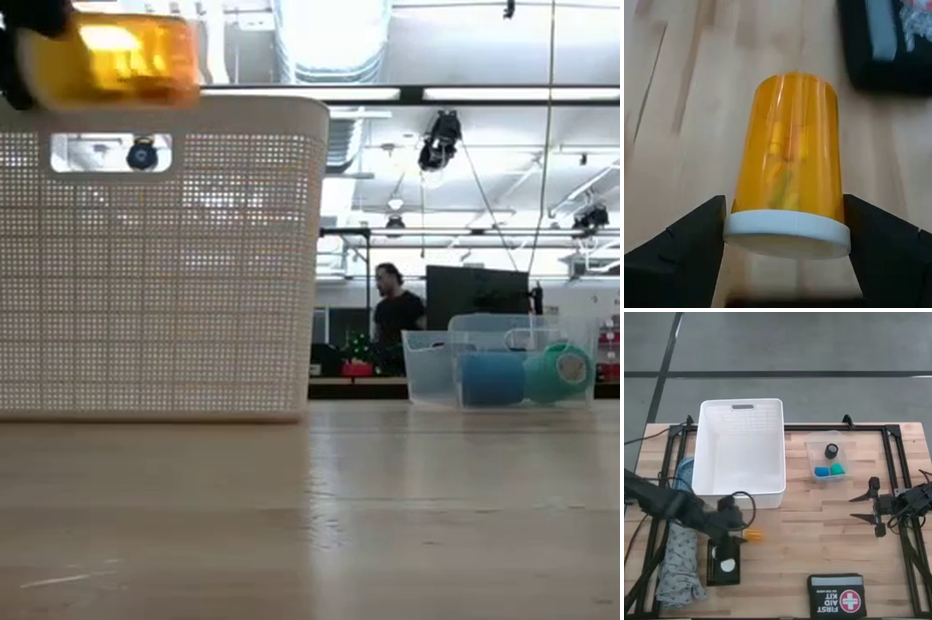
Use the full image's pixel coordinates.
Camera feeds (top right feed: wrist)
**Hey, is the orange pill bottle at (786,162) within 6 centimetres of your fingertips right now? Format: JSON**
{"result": true}

